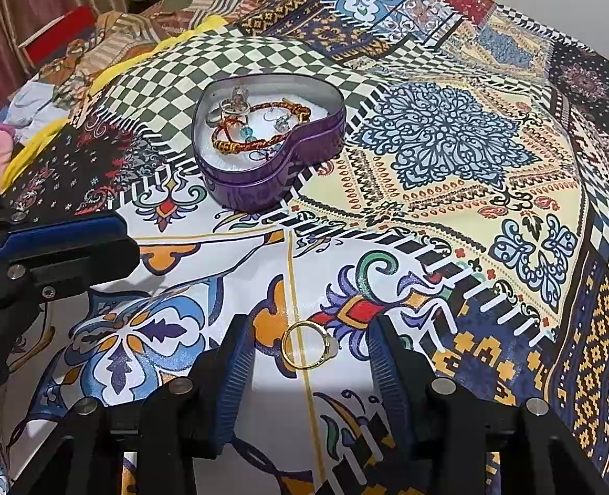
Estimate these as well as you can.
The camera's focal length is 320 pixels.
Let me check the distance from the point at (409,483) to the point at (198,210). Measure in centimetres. 17.6 centimetres
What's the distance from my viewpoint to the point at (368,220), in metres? 0.163 metres
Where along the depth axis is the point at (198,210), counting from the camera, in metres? 0.188 metres
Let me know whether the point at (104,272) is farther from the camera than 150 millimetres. no
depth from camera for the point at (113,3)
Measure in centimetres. 108.2 centimetres
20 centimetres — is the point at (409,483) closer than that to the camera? yes
